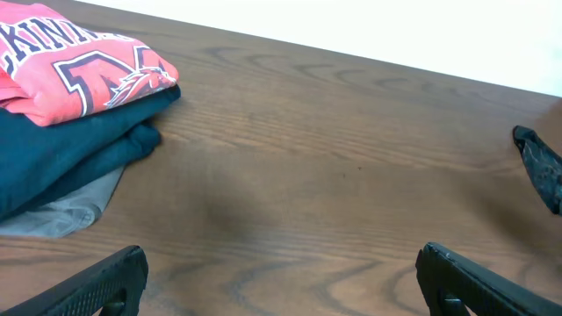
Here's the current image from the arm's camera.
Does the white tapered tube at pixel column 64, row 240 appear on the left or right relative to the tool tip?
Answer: I can't spot any white tapered tube.
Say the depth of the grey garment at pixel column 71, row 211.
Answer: 324 millimeters
